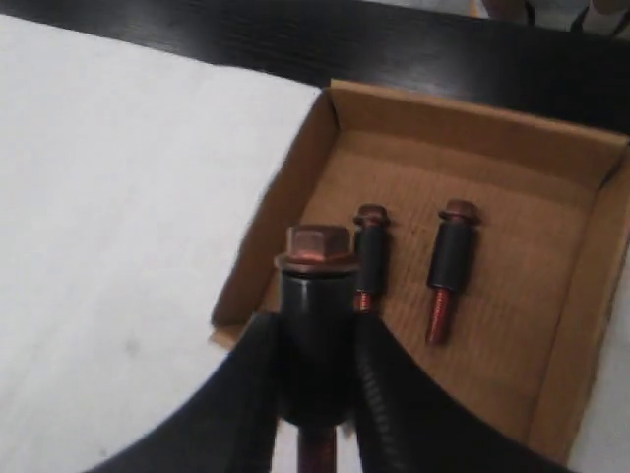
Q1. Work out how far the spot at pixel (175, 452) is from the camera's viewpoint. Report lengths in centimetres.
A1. 6.4 cm

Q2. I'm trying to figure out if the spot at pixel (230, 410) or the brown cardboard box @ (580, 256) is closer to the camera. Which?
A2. the spot at pixel (230, 410)

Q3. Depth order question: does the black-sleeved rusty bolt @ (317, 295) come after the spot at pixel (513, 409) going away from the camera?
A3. no

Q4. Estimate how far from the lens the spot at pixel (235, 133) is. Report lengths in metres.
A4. 0.317 m

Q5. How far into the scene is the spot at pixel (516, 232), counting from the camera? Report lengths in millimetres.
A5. 250 mm

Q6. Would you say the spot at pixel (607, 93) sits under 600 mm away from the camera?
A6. yes

